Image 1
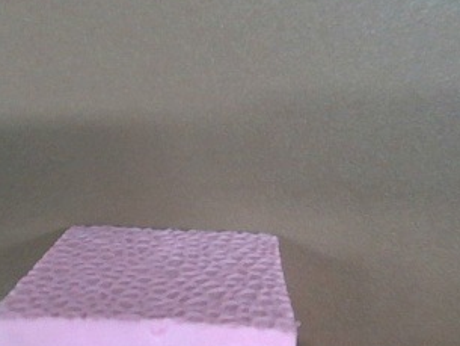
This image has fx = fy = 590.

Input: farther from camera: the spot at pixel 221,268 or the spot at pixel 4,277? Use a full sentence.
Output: Between the spot at pixel 221,268 and the spot at pixel 4,277, the object deeper in the scene is the spot at pixel 4,277.
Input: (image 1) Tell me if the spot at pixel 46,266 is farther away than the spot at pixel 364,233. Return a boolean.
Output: false
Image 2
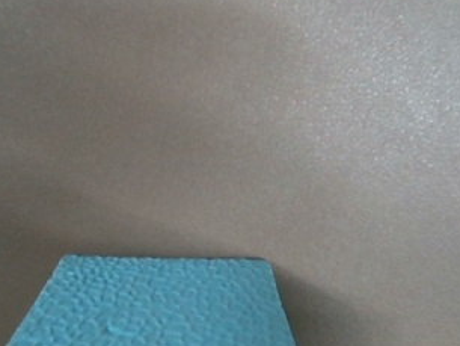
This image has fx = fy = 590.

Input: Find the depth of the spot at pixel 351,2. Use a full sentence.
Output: Judging by eye, the spot at pixel 351,2 is 15.3 cm from the camera.
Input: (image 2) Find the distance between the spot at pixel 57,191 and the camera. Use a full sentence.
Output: The distance between the camera and the spot at pixel 57,191 comes out to 15.9 cm.
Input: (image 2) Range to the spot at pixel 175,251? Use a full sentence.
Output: The distance between the lens and the spot at pixel 175,251 is 16.5 cm.
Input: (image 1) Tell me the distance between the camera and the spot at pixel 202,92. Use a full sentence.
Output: The depth of the spot at pixel 202,92 is 15.9 cm.
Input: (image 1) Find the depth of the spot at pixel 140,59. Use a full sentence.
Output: The spot at pixel 140,59 appears at a camera distance of 15.7 cm.
